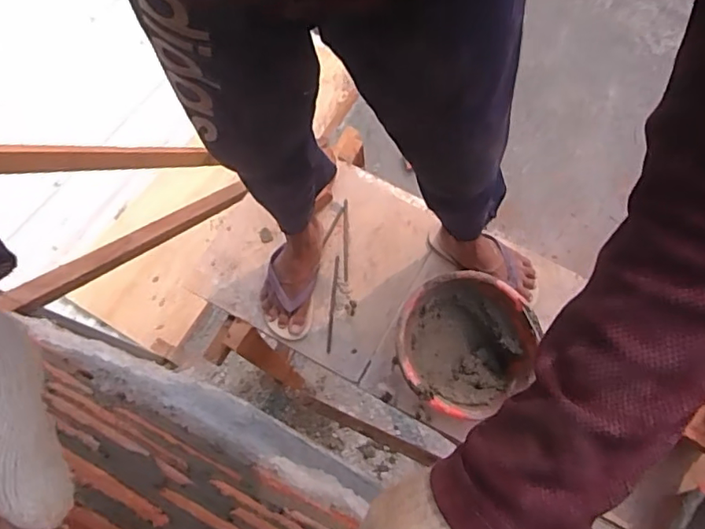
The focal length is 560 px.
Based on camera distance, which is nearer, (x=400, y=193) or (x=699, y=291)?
(x=699, y=291)

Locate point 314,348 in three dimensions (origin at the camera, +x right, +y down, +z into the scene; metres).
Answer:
(-0.070, 0.165, 1.098)

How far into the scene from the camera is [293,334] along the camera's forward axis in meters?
1.10

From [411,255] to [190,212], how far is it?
2.724ft

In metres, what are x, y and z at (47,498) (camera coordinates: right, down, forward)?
(-0.119, 0.092, 0.230)

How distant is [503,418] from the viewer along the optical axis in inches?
9.44

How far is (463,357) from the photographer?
1.01 meters

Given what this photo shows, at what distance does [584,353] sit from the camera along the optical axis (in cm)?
22.2

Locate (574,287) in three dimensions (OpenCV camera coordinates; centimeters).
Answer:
(44.8, 4.7, 107.8)

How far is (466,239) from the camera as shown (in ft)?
3.29

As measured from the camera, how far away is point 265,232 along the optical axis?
1175 mm

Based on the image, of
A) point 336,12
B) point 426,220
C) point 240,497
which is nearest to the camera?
point 336,12

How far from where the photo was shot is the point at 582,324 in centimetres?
22.9

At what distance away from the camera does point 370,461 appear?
7.007 feet

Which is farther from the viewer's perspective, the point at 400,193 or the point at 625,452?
the point at 400,193

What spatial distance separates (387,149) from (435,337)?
172.6 cm

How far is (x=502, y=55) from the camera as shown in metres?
0.56

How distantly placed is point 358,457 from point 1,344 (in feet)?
6.69

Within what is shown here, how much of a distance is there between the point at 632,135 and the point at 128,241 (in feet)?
6.55

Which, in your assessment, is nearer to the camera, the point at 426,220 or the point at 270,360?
the point at 426,220

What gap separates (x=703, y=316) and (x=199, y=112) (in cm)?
58.5

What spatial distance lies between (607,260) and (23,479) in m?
0.25

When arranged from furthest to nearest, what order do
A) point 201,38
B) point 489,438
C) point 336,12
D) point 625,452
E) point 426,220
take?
point 426,220, point 201,38, point 336,12, point 489,438, point 625,452
